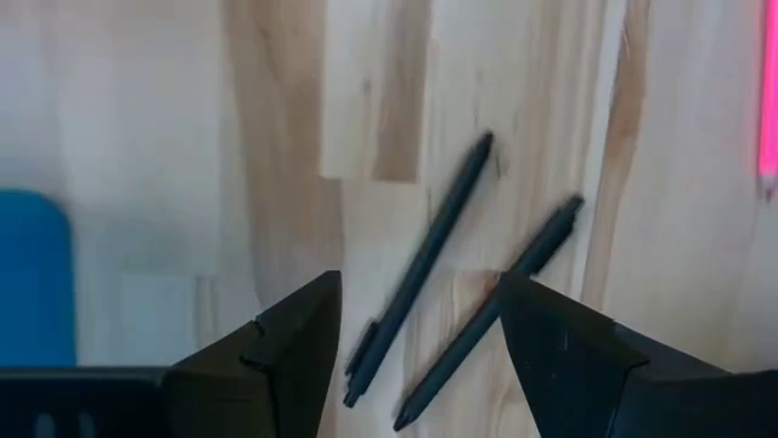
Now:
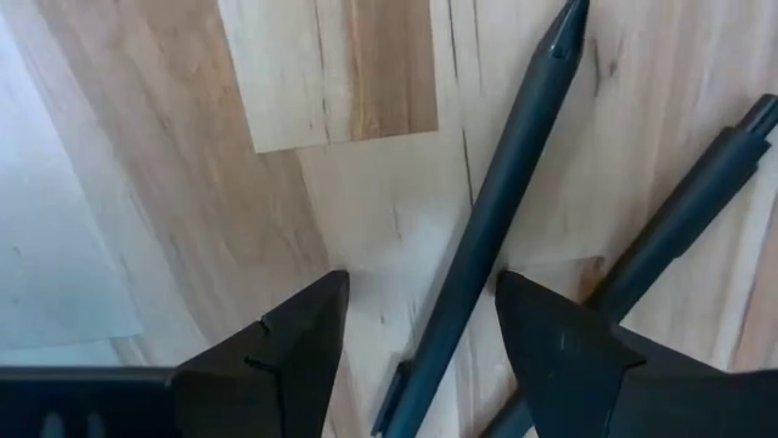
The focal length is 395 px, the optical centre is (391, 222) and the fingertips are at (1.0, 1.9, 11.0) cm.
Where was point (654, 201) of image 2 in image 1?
[525, 242]
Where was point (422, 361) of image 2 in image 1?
[384, 324]
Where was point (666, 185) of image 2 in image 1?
[532, 235]
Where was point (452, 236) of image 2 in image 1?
[415, 246]
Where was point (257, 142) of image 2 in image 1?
[322, 170]
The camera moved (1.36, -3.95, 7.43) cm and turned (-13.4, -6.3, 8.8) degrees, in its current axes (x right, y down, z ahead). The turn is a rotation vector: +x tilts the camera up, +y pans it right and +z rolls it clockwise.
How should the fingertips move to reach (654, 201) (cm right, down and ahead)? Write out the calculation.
Match in image 1: (525, 242)
Lens distortion: small
Without the rotation = (525, 242) rotated by (13.4, 6.3, -8.8) degrees = (573, 122)
Disparity in x = 573 − 654 = -81 px
Pixels from centre = 573 − 391 = 182 px
Depth = (focal length × move right − pixels from centre × move ahead) / disparity = (395 × 1.36 − 182 × 7.43) / (-81) = (537.2 − 1352.26) / (-81) = -815.06 / (-81) = 10.1 cm
Right of the camera = (x − centre x) × depth / focal length = (654 − 391) × 10.1 / 395 = 6.7 cm
Down from the camera = (y − centre y) × depth / focal length = (201 − 222) × 10.1 / 395 = -0.5 cm
From the fingertips = (right, down, depth) − fingertips = (6.7, -0.5, 10.1) − (1.0, 1.9, 11.0) = (5.7, -2.4, -0.9) cm
Would closing now pinch that exact spot? no
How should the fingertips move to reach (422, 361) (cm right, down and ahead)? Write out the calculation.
Match in image 1: (384, 324)
Lens distortion: small
Without the rotation = (384, 324) rotated by (13.4, 6.3, -8.8) degrees = (435, 227)
Disparity in y = 227 − 361 = -134 px
Pixels from centre = 227 − 222 = 5 px
Depth = (focal length × move down − pixels from centre × move ahead) / disparity = (395 × (-3.95) − 5 × 7.43) / (-134) = (-1560.25 − 37.15) / (-134) = -1597.4 / (-134) = 11.9 cm
Right of the camera = (x − centre x) × depth / focal length = (422 − 391) × 11.9 / 395 = 0.9 cm
Down from the camera = (y − centre y) × depth / focal length = (361 − 222) × 11.9 / 395 = 4.2 cm
From the fingertips = (right, down, depth) − fingertips = (0.9, 4.2, 11.9) − (1.0, 1.9, 11.0) = (-0.1, 2.3, 0.9) cm
Would closing now pinch that exact spot? no
